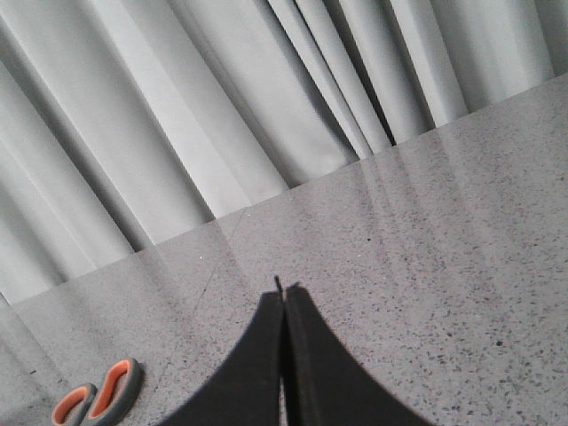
### From the camera's point of view, is the point at column 202, row 211 or the point at column 461, row 404 farther away? Tell me briefly.
The point at column 202, row 211, by depth.

### How far does the camera sit from the point at column 532, row 296? Round it. Tell me briefly.
Roughly 0.24 m.

### Please determine whether the point at column 513, row 366 is closer to the camera than the point at column 12, row 47.
Yes

### Can you tell how far the point at column 159, row 74 is from the camera? Round it. Answer in a sentence.
It's 0.60 m away.

### What's the depth to the point at column 77, row 133? Round it. Tell me briefly.
Looks like 0.68 m.

